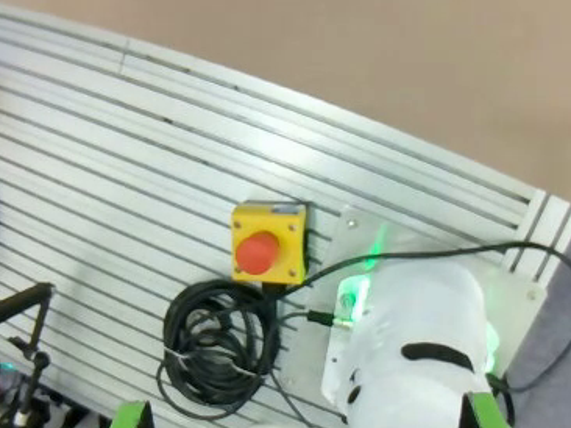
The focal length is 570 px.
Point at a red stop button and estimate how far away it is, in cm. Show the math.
Location: (256, 253)
Edges: (236, 253), (278, 253)
Size in pixels = 278 - 236 = 42 px
Actual size: about 4.0 cm
Distance = focal length * actual size / size in pixels = 570 * 4.0 / 42 = 54.3 cm
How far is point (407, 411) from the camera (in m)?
0.363
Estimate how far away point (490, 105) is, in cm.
41.6
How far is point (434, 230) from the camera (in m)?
0.590
